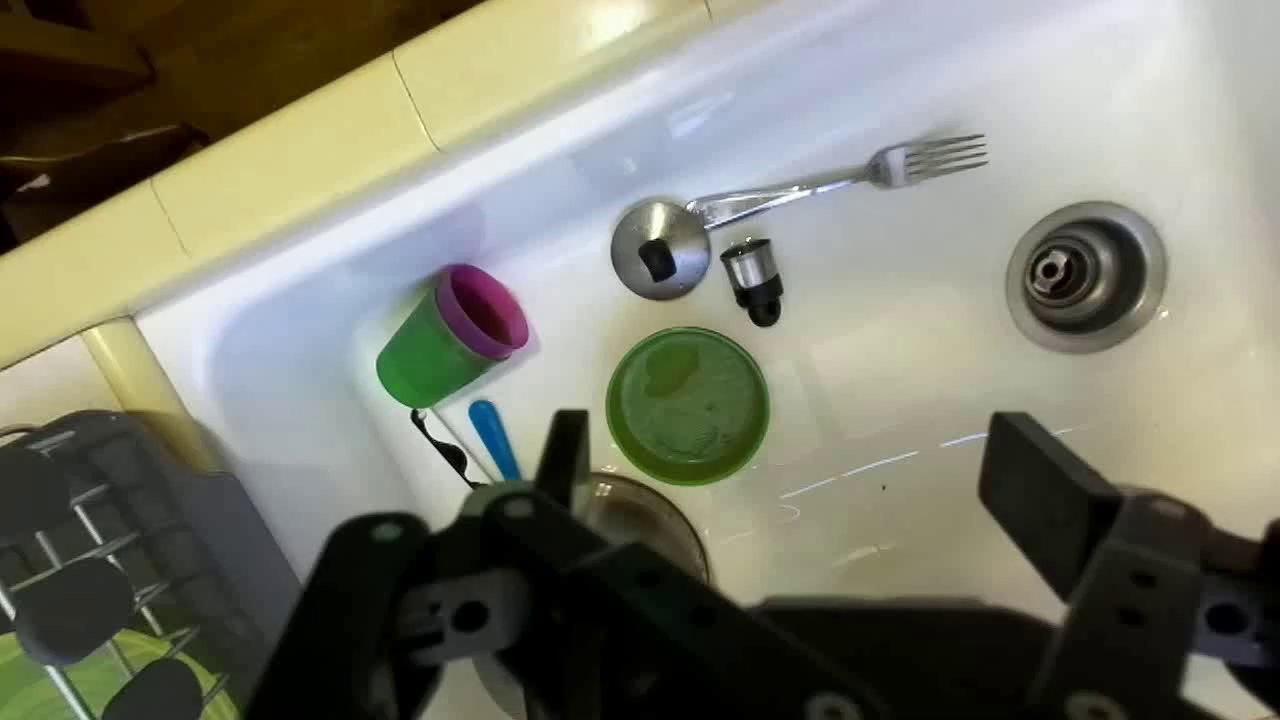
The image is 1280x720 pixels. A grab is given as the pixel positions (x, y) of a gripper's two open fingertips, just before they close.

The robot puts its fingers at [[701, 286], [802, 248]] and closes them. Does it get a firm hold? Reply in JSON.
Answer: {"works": true}

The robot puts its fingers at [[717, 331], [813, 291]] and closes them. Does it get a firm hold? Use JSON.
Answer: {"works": false, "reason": "blocked"}

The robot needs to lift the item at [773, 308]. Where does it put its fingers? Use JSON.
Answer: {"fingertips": [[719, 299], [793, 270]]}

